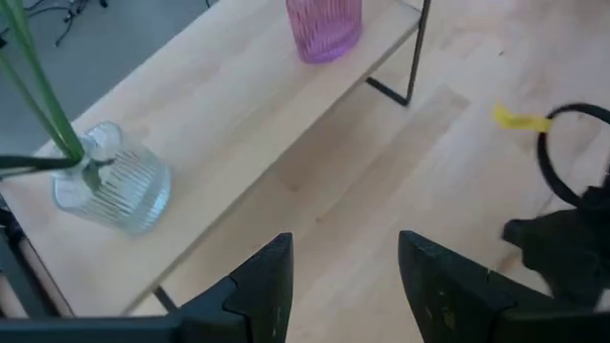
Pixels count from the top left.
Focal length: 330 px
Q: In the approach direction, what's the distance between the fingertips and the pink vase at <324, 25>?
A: The pink vase at <324, 25> is 21.9 cm ahead.
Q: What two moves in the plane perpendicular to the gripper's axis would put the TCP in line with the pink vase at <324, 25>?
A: It's 0.1 cm left and 8.9 cm up in the gripper's frame.
